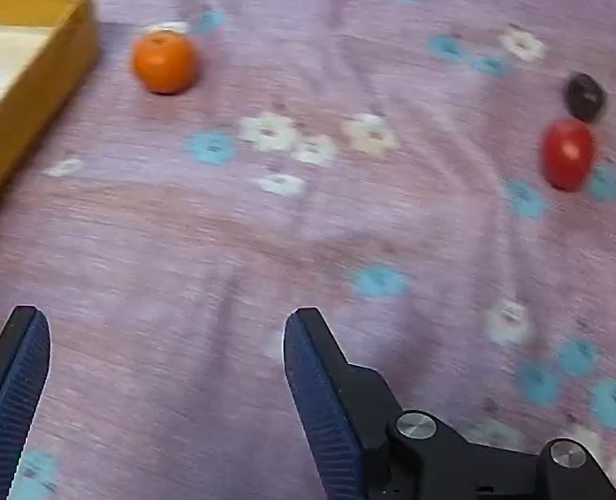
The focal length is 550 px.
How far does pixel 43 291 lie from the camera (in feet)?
0.67

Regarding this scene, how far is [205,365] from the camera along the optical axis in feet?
0.63

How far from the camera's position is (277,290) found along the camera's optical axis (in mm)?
209

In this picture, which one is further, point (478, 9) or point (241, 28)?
point (478, 9)

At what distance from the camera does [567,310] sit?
0.21 metres

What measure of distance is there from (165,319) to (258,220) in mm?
57

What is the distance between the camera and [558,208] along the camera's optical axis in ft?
0.77

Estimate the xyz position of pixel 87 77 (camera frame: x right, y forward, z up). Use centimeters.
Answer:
(-12.3, 28.0, 9.8)

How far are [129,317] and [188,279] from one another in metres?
0.03

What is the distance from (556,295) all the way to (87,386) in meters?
0.19

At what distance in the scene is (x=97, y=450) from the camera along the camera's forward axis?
0.17m

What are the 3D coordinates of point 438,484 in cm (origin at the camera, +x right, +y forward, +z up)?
(2.1, 7.4, -3.4)

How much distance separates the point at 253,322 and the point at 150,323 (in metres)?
0.04

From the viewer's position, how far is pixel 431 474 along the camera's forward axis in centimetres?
7.6

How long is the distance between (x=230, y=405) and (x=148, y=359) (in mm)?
35

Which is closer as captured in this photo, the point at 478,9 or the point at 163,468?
the point at 163,468

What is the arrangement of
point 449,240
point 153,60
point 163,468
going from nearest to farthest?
point 163,468
point 449,240
point 153,60

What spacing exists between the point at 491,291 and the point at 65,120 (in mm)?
224

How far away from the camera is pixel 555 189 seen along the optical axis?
0.24 metres

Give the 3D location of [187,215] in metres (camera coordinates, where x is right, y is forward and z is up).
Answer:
(-0.051, 0.226, 0.014)

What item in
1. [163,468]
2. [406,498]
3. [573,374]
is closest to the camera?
[406,498]

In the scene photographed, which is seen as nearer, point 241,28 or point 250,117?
point 250,117

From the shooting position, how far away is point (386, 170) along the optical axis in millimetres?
241
